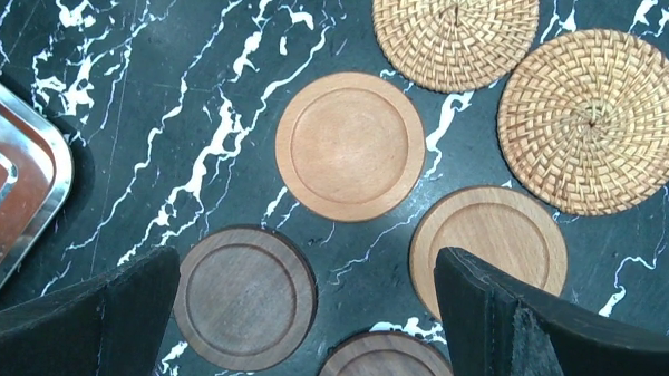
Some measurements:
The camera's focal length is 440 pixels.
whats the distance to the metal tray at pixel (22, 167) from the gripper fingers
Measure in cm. My estimate: 24.0 centimeters.
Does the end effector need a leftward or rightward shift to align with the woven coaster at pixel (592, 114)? Right, no doubt.
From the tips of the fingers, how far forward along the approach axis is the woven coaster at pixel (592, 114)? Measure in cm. 11.6 centimeters along the approach axis.
